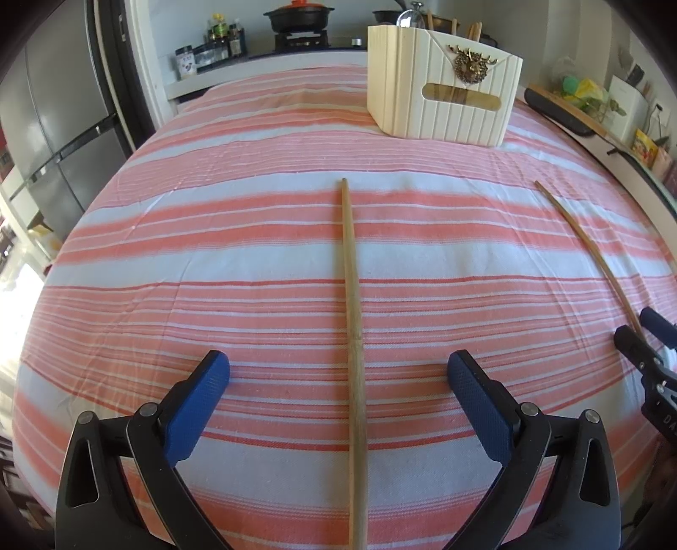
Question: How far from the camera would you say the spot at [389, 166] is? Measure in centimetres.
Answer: 20.3

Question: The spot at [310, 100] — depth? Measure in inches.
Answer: 12.8

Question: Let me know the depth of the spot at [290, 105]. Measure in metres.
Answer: 0.309

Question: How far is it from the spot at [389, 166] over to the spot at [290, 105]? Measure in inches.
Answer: 8.5

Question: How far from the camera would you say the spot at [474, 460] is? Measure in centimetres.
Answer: 7.9

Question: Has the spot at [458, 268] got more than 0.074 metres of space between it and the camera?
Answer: yes

